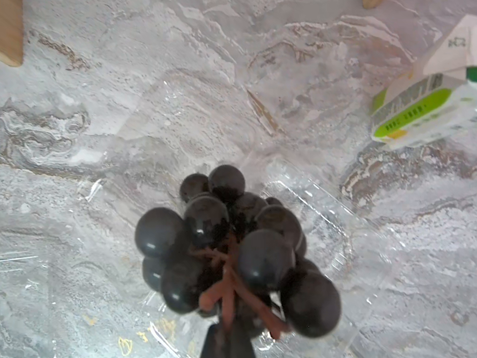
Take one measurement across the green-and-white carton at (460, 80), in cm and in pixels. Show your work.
Real size ≈ 5.2 cm
Edges: (445, 36), (475, 124)
Size in pixels = √((475 - 445)² + (124 - 36)²) = 93 px
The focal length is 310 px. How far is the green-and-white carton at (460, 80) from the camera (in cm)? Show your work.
Distance = focal length · real size / size in pixels = 310 · 5.2 / 93 = 17.3 cm
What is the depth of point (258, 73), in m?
0.32
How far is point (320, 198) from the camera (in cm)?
29.6
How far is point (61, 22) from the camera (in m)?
0.35
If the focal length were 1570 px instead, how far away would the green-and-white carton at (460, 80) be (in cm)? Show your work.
Distance = focal length · real size / size in pixels = 1570 · 5.2 / 93 = 87.8 cm
